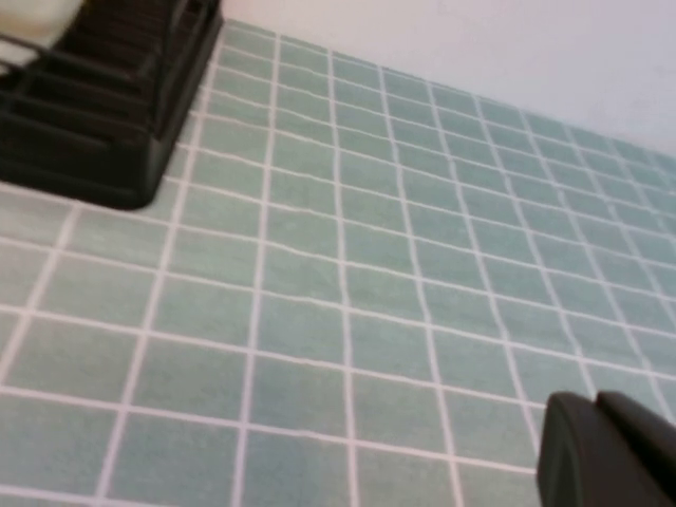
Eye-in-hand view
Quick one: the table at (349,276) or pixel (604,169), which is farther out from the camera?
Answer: pixel (604,169)
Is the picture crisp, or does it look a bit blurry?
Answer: It looks a bit soft and blurry rather than crisp.
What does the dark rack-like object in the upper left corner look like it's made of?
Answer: Black plastic or coated metal
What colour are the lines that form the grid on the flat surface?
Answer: The grid lines are a pale, pinkish white.
